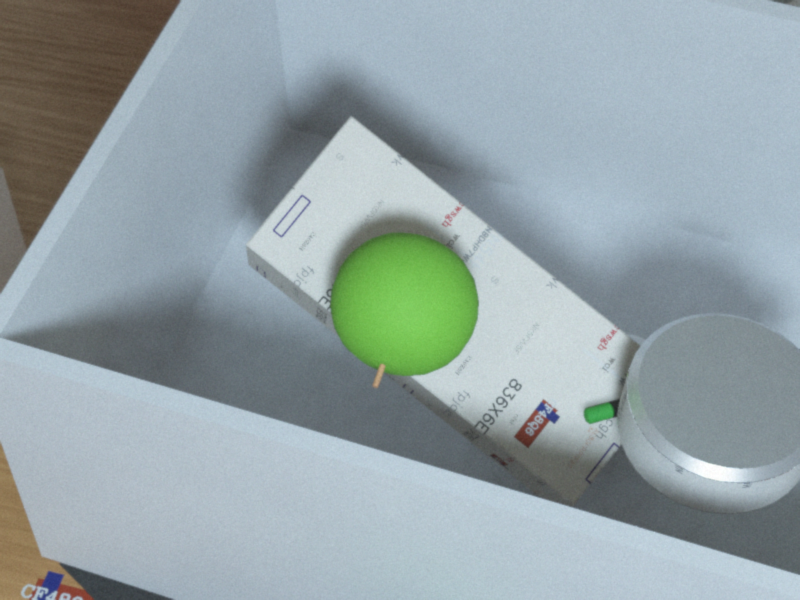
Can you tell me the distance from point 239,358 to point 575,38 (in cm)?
23.4

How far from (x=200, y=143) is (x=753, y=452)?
324 millimetres

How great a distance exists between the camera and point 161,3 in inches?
93.21

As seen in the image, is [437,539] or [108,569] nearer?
[437,539]

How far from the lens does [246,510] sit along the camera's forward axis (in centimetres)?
84.0

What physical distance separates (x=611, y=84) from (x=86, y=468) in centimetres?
32.6

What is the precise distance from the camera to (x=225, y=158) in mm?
1022

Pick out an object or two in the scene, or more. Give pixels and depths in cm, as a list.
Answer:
- box [517,331]: 88.6 cm

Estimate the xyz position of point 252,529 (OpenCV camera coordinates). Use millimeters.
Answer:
(-63, 98, 851)

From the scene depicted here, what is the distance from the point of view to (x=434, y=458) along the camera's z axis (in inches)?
38.37

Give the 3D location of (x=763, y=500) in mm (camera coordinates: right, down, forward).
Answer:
(153, 85, 839)

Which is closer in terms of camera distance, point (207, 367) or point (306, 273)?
point (306, 273)

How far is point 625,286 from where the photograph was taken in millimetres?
1034

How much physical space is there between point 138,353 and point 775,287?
329 millimetres

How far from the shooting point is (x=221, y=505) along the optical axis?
84.4 centimetres

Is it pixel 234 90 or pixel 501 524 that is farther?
pixel 234 90

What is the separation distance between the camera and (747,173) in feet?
3.294

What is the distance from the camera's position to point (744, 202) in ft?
3.352
